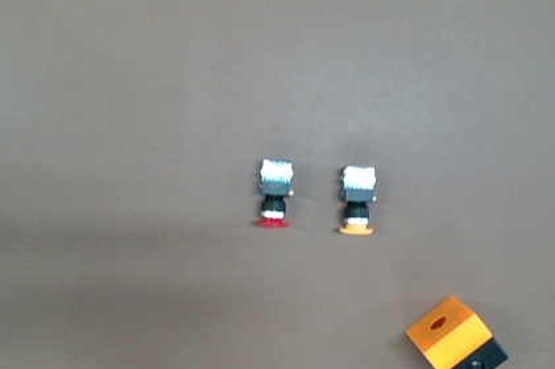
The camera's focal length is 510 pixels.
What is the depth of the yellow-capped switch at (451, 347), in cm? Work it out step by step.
Real size ≈ 7.1 cm
Opposite edges: (431, 363), (483, 323)
Size in pixels = √((483 − 431)² + (363 − 323)²) = 66 px
Depth = focal length × real size ÷ size in pixels = 510 × 7.1 ÷ 66 = 54.9 cm
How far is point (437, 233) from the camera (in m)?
0.616
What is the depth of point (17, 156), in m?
0.604
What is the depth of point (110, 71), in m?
0.595
